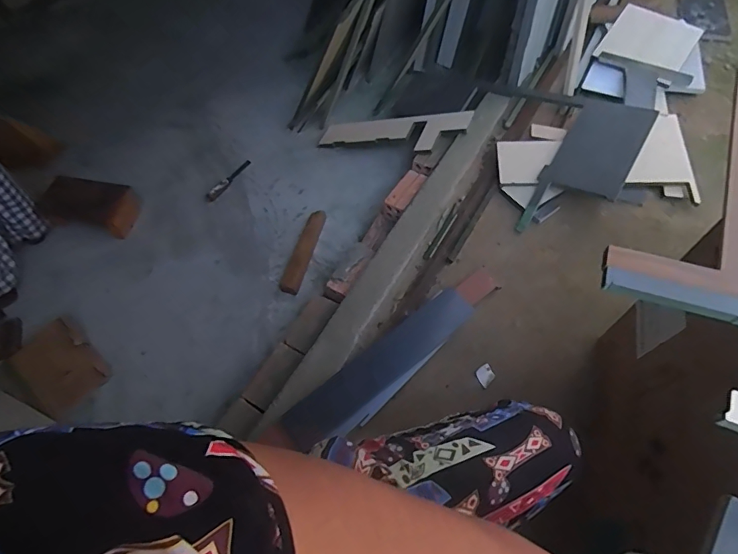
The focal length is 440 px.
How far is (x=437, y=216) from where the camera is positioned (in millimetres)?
1340

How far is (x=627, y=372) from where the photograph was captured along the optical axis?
0.891 metres

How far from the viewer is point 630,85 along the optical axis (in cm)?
157.8

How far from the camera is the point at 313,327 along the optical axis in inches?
47.43

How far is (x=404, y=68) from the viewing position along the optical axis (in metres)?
1.738

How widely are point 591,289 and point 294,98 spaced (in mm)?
1525

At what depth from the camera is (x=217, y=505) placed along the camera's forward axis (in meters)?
0.168

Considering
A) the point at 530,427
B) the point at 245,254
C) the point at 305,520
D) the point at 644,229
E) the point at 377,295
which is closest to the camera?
the point at 305,520

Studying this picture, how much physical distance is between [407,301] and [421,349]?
0.143 m

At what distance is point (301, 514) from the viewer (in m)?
0.199

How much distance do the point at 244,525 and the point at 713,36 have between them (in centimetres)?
237.8

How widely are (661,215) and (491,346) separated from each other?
69.6 cm

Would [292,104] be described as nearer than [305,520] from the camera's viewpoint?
No

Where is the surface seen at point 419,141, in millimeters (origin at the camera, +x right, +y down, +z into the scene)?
(178, -475, 1550)

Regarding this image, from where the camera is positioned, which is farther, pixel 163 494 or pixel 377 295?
pixel 377 295

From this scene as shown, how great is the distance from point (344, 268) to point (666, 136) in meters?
1.045

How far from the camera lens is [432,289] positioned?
1223 millimetres

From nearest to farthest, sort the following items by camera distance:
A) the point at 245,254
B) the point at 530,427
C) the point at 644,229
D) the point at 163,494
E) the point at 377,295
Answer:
the point at 163,494, the point at 530,427, the point at 377,295, the point at 644,229, the point at 245,254

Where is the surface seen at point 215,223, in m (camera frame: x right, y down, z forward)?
(-0.566, -0.197, 1.633)

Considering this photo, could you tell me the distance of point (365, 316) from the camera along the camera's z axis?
1.143 meters

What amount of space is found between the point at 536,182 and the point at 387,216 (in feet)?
1.556

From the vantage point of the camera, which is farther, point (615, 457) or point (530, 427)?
point (615, 457)

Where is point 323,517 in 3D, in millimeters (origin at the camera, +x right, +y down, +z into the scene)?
(-21, 113, 208)
